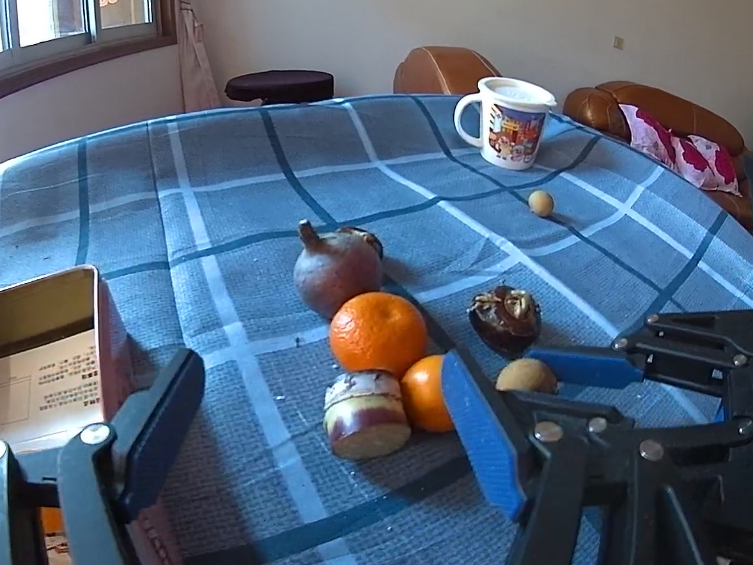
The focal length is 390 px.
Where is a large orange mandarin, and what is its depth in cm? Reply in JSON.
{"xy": [377, 329], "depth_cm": 17.4}
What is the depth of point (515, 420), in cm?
7.8
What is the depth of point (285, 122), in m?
0.421
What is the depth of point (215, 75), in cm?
237.1
